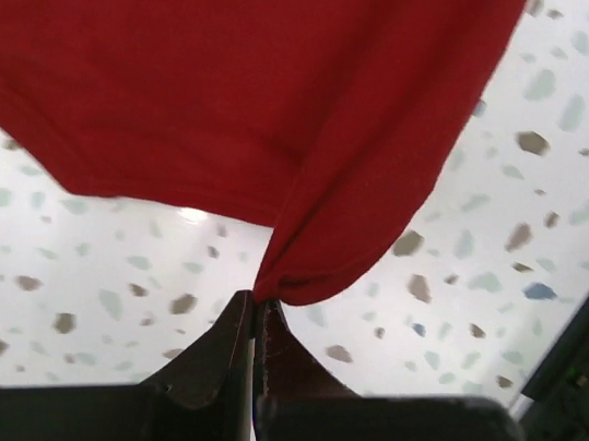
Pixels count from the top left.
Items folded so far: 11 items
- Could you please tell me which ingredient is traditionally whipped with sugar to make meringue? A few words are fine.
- Egg whites
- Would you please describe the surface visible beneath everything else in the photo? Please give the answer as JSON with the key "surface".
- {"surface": "white speckled terrazzo-style surface with grey and brown flecks"}
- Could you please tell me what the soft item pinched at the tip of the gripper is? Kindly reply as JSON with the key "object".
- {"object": "cloth"}
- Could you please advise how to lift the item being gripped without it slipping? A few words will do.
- Grip firmly and lift slowly.
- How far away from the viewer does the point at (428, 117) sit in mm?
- ~217 mm
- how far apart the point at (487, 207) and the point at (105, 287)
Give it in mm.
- ~267 mm
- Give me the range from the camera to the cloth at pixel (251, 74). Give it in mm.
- ~251 mm
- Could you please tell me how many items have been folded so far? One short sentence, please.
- So far, 11 items have been folded.
